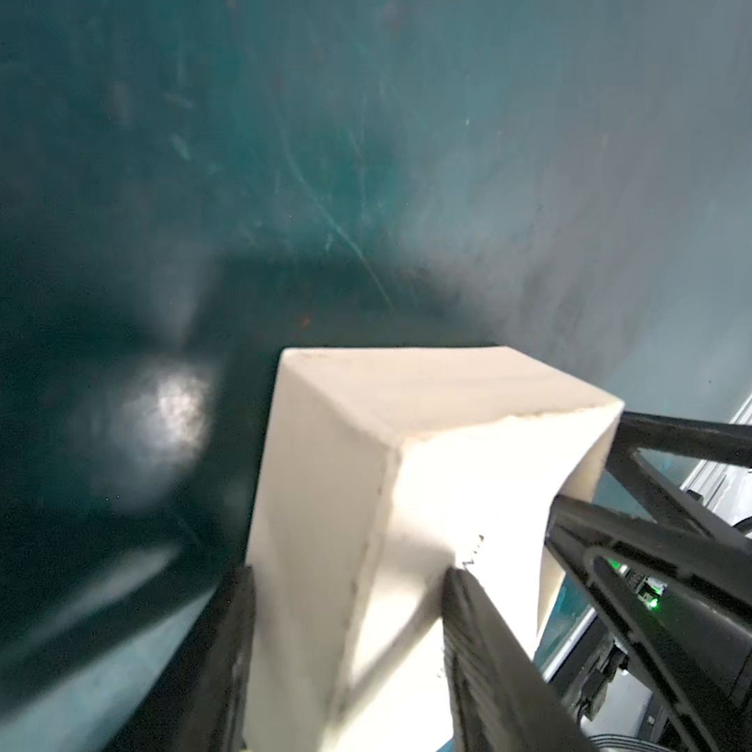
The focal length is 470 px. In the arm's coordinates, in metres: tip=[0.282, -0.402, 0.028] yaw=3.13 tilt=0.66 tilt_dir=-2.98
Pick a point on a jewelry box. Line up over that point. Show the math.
Jewelry box: at (411, 392)
Going straight down, the gripper lands at: (354, 599)
Offset right in the image ≈ 0.012 m
Offset up in the image ≈ 0.041 m
Image right, in the arm's axes = (cos(yaw), sin(yaw)) = (cos(3.13), sin(3.13)) = (-1.000, 0.012)
Image up, in the arm's axes = (-sin(yaw), cos(yaw)) = (-0.012, -1.000)
Move = offset right × image right + offset up × image up = 0.012 × (-1.000, 0.012) + 0.041 × (-0.012, -1.000) = (-0.012, -0.041) m
Target = tip + move = (0.282, -0.402) + (-0.012, -0.041) = (0.270, -0.443) m
Distance to move = √((-0.012)² + (-0.041)²) = 0.043 m
Lined up before moving (within 0.02 m)? 0.043 ≥ 0.02, so no
